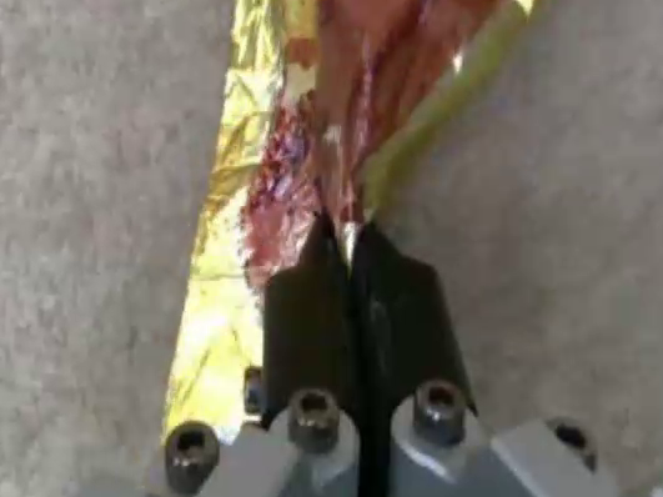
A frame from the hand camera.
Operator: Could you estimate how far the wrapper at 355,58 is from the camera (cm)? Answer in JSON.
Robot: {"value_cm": 12.0}
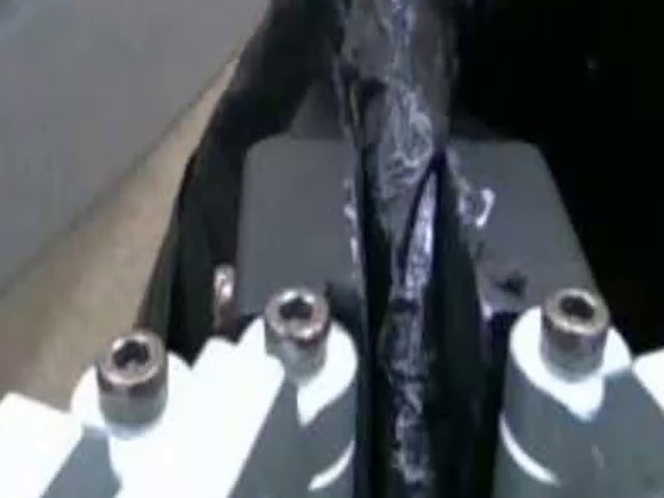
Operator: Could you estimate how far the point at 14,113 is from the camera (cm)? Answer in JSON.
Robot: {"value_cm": 57.1}
